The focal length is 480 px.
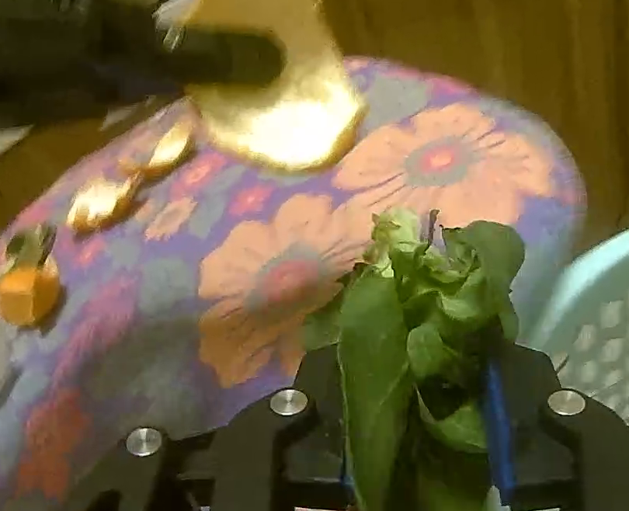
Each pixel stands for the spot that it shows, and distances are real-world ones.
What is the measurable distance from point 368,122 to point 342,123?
6.21 inches

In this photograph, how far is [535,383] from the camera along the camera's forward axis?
81 millimetres

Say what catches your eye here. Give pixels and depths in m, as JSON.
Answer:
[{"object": "flowery cloth", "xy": [275, 252], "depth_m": 0.228}]

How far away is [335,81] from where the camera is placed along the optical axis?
0.460 ft

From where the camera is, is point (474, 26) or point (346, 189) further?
point (474, 26)

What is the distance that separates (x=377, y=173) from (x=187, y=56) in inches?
5.23

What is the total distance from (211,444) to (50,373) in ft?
0.71

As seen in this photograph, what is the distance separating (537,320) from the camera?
17.7 centimetres

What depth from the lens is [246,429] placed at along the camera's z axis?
78 millimetres

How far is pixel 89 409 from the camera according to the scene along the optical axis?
0.675 feet

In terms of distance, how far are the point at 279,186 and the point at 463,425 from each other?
202 millimetres

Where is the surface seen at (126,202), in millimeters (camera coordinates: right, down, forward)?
(-145, -36, 344)

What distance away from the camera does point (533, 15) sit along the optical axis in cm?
53.9

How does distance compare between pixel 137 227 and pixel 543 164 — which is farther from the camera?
pixel 137 227

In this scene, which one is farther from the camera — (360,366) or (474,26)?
(474,26)

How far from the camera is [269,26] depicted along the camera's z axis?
0.462ft

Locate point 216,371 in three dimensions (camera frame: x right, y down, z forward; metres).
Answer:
(-0.041, 0.047, 0.188)

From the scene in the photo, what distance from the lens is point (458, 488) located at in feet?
0.31
